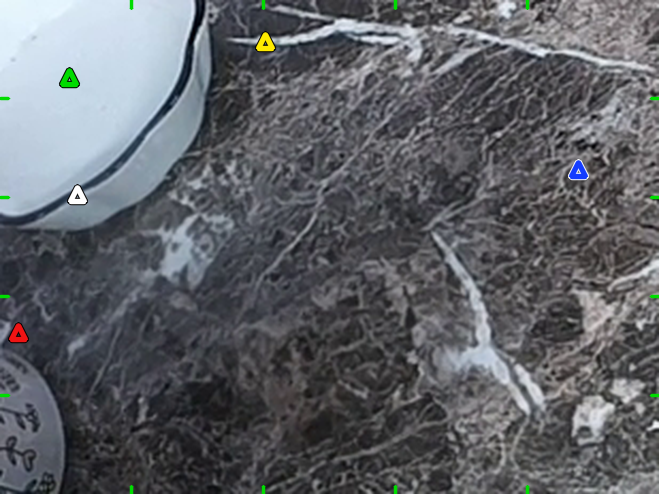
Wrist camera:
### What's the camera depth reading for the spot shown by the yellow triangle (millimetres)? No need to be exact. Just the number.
298

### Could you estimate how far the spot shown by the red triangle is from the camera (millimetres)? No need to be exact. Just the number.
283

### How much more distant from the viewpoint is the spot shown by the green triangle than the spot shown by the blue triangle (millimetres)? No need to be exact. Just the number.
53

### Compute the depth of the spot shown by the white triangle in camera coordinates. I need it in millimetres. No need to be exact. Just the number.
245

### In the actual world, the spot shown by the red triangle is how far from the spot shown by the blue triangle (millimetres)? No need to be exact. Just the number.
229

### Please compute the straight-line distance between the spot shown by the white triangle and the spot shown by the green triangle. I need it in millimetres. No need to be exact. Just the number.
87

